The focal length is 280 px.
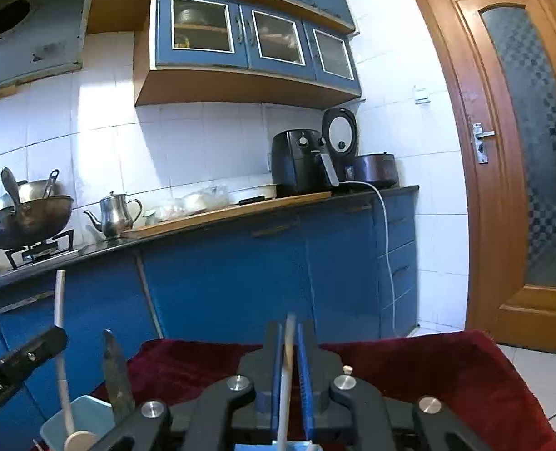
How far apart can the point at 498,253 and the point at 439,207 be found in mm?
368

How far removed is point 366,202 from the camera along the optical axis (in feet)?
3.357

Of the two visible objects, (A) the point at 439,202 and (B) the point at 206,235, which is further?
(A) the point at 439,202

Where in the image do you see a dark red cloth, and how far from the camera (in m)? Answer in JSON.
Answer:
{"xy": [444, 375], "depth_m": 0.246}

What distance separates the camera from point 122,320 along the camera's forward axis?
0.510 meters

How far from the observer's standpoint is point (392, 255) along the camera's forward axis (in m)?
1.149

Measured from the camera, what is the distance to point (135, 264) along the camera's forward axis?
537 mm

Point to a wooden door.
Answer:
(525,148)

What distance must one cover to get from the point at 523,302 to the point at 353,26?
5.468 ft

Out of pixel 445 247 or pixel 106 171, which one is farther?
pixel 445 247

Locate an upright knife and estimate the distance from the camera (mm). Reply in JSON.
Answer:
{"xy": [116, 379], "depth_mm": 123}

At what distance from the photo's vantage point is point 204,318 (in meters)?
0.630

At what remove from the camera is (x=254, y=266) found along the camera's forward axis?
72.1cm

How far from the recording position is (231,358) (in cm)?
38.2

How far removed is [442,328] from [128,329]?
1.452 m

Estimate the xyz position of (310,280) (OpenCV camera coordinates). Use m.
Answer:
(0.099, 0.168, 0.843)

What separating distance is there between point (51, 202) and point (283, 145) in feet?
2.858

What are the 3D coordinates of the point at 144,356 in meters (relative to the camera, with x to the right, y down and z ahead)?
(-0.234, 0.220, 0.404)

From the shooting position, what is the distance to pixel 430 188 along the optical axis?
1.205 meters

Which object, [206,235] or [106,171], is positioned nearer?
[206,235]

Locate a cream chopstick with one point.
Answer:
(282, 433)
